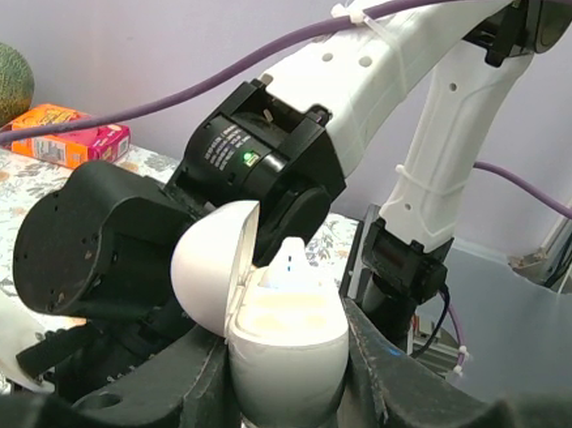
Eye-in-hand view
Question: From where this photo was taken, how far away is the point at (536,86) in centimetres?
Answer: 71.0 centimeters.

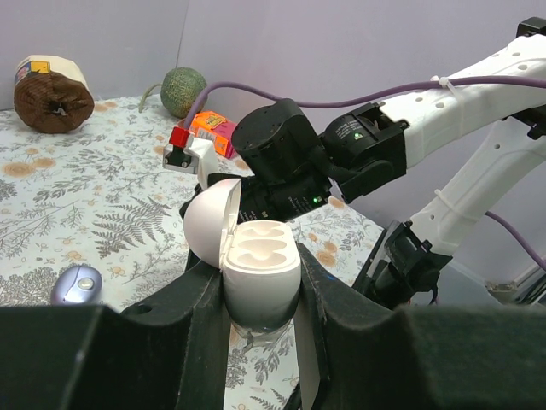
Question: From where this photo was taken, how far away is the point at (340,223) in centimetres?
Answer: 73.4 centimeters.

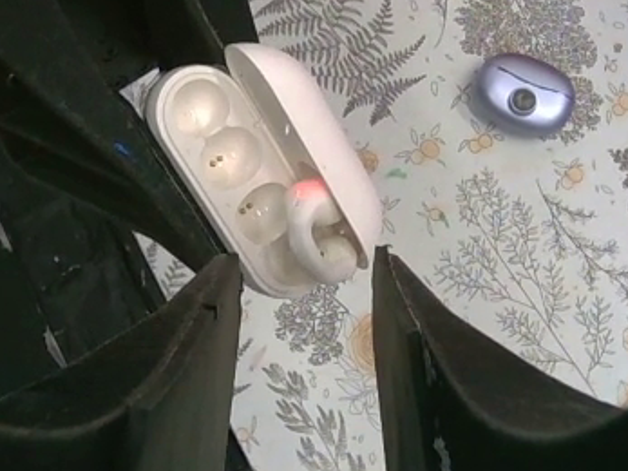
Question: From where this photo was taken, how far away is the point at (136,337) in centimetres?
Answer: 9.8 centimeters.

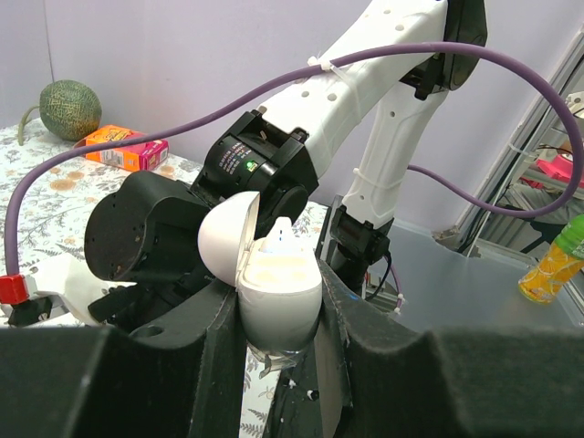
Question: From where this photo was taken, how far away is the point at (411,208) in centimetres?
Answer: 83.3 centimeters.

